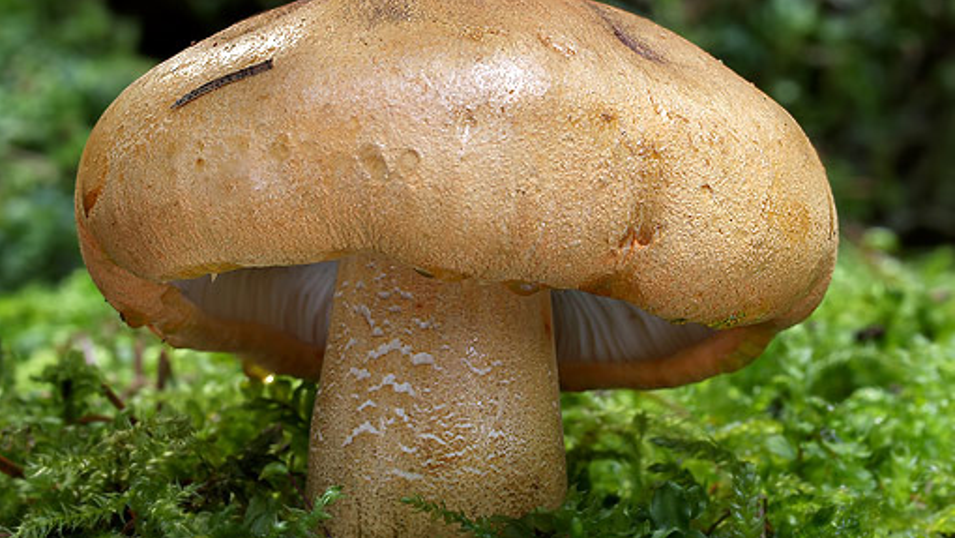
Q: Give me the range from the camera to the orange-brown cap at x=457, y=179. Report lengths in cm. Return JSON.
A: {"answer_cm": 15.0}
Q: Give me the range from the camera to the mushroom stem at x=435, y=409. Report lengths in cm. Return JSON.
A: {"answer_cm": 17.9}
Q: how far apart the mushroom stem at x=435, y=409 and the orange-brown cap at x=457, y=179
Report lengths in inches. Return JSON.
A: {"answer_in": 1.6}
